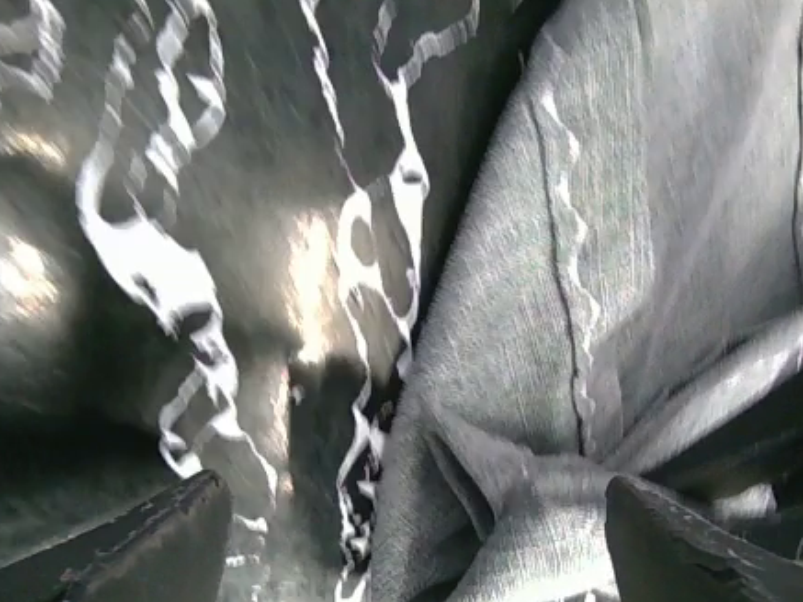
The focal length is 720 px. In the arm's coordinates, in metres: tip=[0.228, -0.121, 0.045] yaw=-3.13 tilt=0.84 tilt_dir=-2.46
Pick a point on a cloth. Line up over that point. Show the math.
Cloth: at (667, 202)
Spot straight below the gripper: (322, 431)
Offset right in the image ≈ 0.132 m
Offset up in the image ≈ 0.045 m
Image right, in the arm's axes = (cos(yaw), sin(yaw)) = (cos(-3.13), sin(-3.13)) = (-1.000, -0.012)
Image up, in the arm's axes = (-sin(yaw), cos(yaw)) = (0.012, -1.000)
Move = offset right × image right + offset up × image up = 0.132 × (-1.000, -0.012) + 0.045 × (0.012, -1.000) = (-0.131, -0.047) m
Goal = tip + move = (0.228, -0.121) + (-0.131, -0.047) = (0.097, -0.168) m
Distance to move = √((-0.131)² + (-0.047)²) = 0.139 m
Lined up to begin with (within 0.02 m)? 0.139 ≥ 0.02, so no
